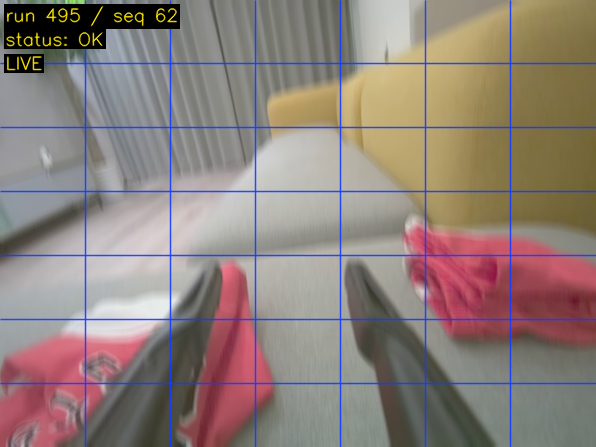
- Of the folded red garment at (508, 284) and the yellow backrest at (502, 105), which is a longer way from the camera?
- the yellow backrest
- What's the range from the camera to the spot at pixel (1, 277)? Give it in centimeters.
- 162.8 cm
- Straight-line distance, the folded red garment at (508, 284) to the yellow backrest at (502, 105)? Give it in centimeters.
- 39.4 cm
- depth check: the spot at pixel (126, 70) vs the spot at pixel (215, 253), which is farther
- the spot at pixel (126, 70)
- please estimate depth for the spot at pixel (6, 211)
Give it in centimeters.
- 193.2 cm
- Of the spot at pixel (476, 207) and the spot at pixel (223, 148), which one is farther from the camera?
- the spot at pixel (223, 148)
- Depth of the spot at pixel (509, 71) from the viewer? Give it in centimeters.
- 49.5 cm
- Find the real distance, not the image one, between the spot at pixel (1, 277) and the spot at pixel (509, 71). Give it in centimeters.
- 241.8 cm
